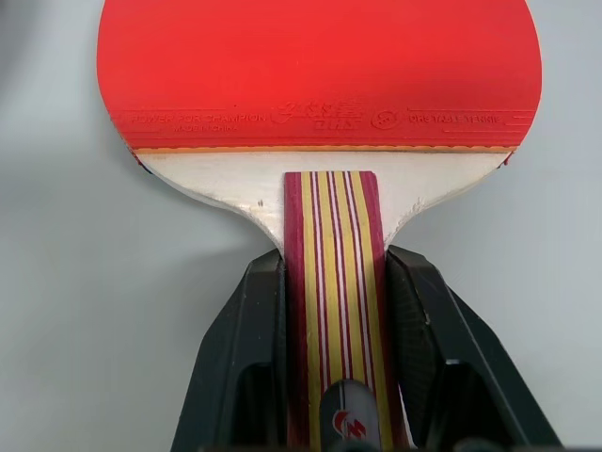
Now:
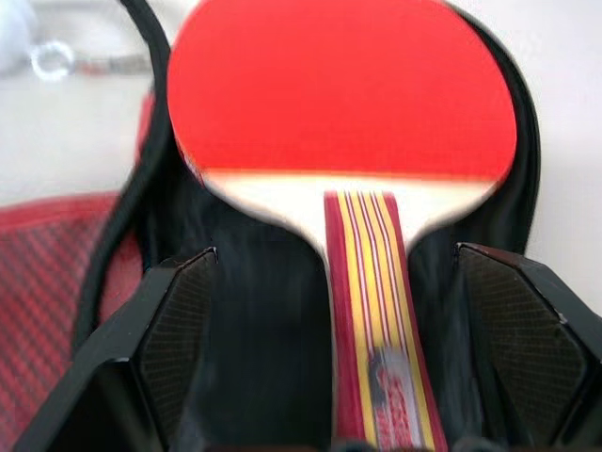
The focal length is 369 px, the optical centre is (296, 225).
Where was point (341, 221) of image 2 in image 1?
moved
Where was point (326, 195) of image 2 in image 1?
moved
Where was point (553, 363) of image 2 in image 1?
on the gripper
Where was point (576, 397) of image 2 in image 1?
on the gripper
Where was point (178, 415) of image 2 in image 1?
on the gripper
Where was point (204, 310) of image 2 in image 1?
on the gripper
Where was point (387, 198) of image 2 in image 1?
moved
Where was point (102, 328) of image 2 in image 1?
on the gripper
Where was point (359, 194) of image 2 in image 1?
moved
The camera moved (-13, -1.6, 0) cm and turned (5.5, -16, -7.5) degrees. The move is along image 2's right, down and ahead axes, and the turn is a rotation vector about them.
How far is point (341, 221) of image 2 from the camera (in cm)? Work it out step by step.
Same point in image 1: it moved, so can't triangulate
Depth by eye ≈ 12.3 cm
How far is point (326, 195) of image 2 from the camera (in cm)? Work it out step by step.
Same point in image 1: it moved, so can't triangulate
Depth by eye ≈ 12.5 cm
